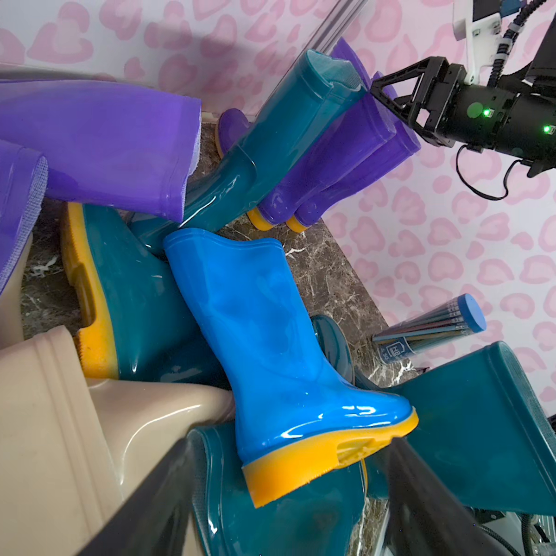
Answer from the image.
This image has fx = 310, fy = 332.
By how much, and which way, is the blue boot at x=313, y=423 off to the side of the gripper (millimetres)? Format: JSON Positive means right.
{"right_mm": 21}

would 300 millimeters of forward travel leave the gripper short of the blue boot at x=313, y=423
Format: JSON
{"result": false}

